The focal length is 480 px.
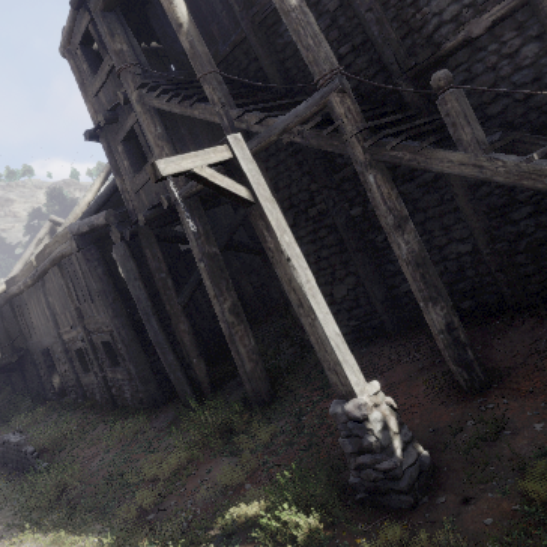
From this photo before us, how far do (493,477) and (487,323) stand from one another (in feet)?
12.7

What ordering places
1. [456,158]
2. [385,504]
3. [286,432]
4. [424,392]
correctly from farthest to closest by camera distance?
[286,432]
[424,392]
[456,158]
[385,504]

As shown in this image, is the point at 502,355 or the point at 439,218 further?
the point at 439,218

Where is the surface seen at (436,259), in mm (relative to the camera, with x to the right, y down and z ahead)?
(3158, -346, 9810)

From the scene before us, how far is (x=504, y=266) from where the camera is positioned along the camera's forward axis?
8910 mm

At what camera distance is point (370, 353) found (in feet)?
35.0

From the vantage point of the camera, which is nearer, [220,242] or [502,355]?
[502,355]

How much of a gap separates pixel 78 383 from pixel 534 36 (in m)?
16.9

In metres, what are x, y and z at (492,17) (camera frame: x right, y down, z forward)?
(3.46, -4.10, 7.52)

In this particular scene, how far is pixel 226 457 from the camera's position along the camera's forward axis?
9.32 meters

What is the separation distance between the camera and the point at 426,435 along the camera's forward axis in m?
7.27

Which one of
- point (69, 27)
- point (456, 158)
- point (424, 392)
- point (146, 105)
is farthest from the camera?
point (69, 27)

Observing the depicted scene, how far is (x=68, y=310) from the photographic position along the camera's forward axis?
1653 cm

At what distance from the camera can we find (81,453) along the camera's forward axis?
1299cm

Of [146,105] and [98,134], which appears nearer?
[146,105]

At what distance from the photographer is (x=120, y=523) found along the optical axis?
8544mm

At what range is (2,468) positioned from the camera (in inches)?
573

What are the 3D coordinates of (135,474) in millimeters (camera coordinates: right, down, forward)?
(-2831, 3987, 10091)

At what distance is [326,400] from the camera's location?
977 cm

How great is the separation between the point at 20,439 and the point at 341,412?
430 inches

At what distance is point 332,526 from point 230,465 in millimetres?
3116

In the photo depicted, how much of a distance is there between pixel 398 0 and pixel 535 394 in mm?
6769

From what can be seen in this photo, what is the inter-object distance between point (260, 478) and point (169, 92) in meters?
7.80
